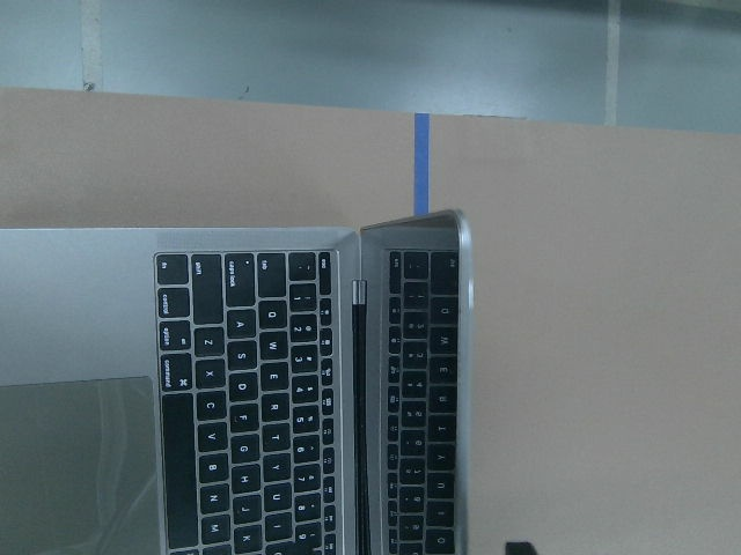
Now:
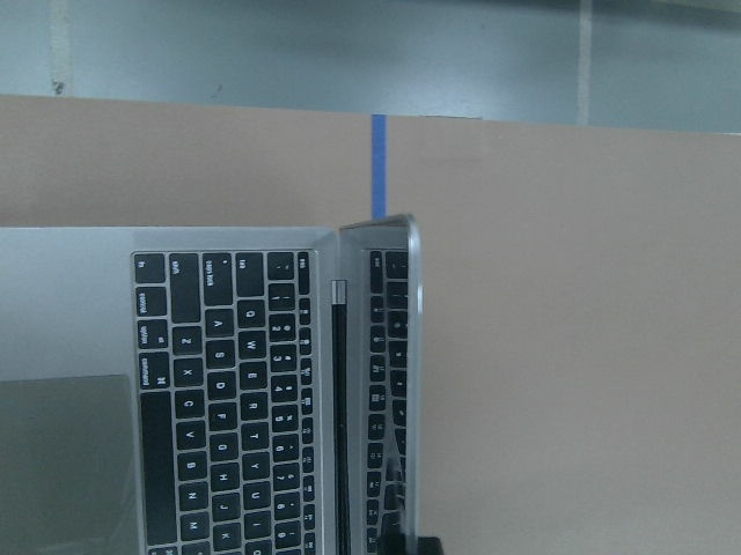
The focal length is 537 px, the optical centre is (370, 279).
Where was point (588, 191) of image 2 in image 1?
[634, 193]
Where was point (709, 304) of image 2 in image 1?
out of view
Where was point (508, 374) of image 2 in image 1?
[549, 379]
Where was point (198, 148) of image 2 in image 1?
[242, 144]
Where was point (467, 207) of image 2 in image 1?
[510, 208]
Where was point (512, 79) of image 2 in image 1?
[539, 82]
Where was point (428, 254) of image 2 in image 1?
[470, 256]
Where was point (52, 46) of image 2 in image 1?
[83, 47]
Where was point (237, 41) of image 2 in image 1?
[265, 42]
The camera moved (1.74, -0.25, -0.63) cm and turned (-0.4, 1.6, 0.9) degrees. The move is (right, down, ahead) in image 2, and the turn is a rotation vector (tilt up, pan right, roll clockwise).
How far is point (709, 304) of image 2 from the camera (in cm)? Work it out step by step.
Match in image 1: out of view, so can't triangulate
Estimated depth: about 45.6 cm
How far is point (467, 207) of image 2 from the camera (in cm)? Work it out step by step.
Match in image 1: (510, 208)
Lens distortion: small
Without the rotation = (510, 208) rotated by (0.4, -1.6, -0.9) degrees = (493, 203)
Parallax in x = 493 - 467 = 26 px
Pixels from centre = 493 - 370 = 123 px
Depth = (focal length * move right - pixels from centre * move ahead) / parallax = (537 * 1.74 - 123 * (-0.63)) / 26 = (934.38 - (-77.49)) / 26 = 1011.87 / 26 = 38.9 cm
